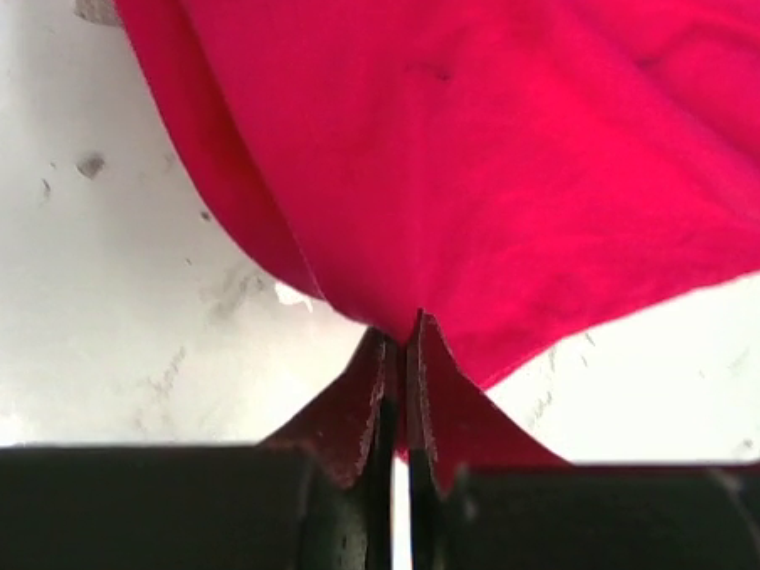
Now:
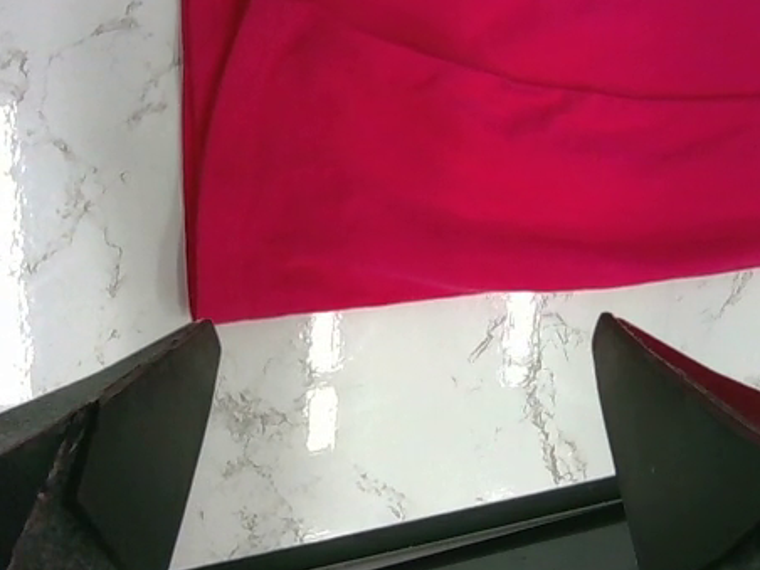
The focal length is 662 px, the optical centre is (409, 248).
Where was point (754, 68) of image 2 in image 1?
out of view
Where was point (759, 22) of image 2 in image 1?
out of view
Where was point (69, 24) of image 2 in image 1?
out of view
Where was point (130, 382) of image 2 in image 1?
on the gripper
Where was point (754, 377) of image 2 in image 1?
out of view
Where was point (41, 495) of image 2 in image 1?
on the gripper
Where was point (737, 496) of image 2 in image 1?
on the gripper
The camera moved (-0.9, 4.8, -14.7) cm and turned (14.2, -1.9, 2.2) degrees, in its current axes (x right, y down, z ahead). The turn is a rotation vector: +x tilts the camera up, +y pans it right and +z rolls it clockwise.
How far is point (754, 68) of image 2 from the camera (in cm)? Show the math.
Same point in image 1: out of view, so can't triangulate
Depth by eye ≈ 39.0 cm
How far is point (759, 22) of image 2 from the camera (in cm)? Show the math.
Same point in image 1: out of view, so can't triangulate
Depth by eye ≈ 38.5 cm
